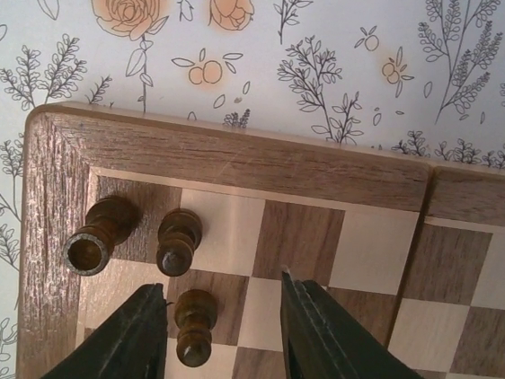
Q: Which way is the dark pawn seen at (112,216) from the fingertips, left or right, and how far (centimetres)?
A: 4 cm to the left.
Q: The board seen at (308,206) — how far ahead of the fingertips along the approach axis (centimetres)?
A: 5 cm.
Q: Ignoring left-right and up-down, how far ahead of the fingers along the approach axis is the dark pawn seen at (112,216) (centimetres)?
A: 4 cm.
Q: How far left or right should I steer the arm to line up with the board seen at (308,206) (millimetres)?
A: 27 mm to the right.
